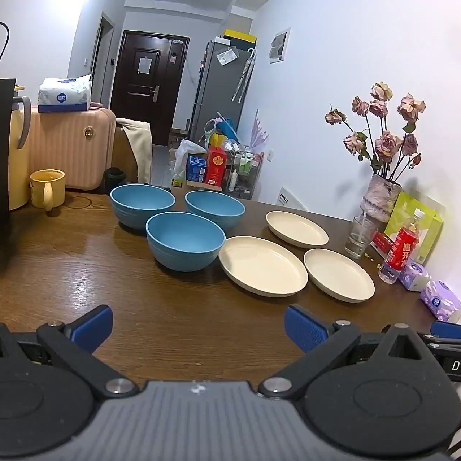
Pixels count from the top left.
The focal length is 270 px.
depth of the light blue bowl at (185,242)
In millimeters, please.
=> 570 mm.
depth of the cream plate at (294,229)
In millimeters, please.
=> 793 mm.
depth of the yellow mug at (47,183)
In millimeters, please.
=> 575 mm.
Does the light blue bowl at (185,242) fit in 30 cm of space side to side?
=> yes
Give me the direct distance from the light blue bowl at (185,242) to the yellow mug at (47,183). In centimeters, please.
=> Just about 37.2 cm.
